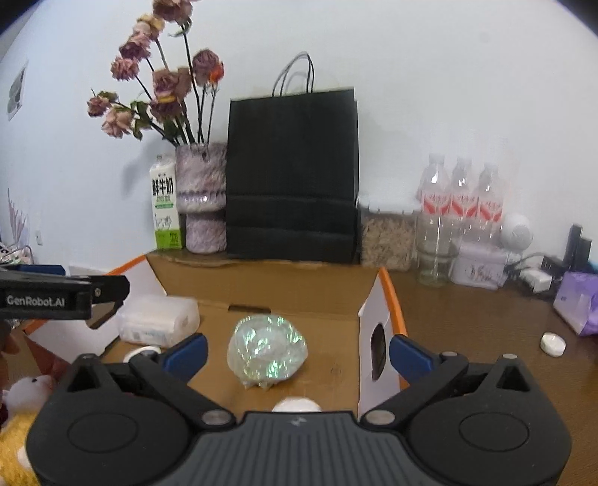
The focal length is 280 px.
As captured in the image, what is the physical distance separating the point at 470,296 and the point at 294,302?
29.2 centimetres

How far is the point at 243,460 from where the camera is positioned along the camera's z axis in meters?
0.04

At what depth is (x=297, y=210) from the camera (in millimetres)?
514

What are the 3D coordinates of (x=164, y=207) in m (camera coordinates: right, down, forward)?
(-0.322, -0.090, 0.616)

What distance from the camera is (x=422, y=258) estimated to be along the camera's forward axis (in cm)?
45.4

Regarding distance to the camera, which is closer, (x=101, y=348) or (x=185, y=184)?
(x=101, y=348)

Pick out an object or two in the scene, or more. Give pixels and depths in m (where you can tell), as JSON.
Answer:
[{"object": "purple packet", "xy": [578, 308]}, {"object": "small white cap", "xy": [552, 343]}, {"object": "iridescent crumpled wrap", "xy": [267, 351], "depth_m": 0.203}, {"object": "brown desk", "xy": [467, 318], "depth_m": 0.329}]

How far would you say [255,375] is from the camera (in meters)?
0.20

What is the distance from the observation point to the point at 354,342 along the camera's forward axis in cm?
29.0

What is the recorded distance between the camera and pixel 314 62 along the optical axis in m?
0.53

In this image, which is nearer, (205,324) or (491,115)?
(205,324)

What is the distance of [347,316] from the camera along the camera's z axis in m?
0.34

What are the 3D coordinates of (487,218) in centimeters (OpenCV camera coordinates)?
(37.9, -5.9, 46.9)

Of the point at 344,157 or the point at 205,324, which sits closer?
the point at 205,324

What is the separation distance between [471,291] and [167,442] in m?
0.49

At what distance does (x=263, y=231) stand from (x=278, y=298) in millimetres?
221

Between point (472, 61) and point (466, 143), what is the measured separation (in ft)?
0.67

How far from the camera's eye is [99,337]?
0.797 feet
